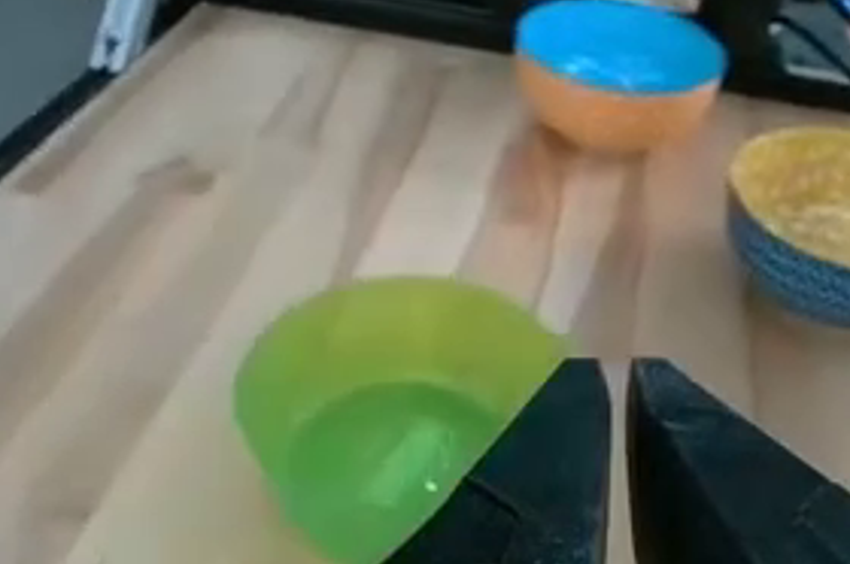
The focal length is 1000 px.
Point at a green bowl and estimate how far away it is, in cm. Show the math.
Location: (387, 380)
Edge pixels: (280, 504), (464, 286)
Size in pixels = sqrt((464 - 280)^2 + (504 - 286)^2) = 285 px
True size ≈ 10.8 cm
Distance from the camera = focal length * true size / size in pixels = 1000 * 10.8 / 285 = 37.9 cm
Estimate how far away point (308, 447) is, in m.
0.370
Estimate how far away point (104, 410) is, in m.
0.373
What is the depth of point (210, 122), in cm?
54.8
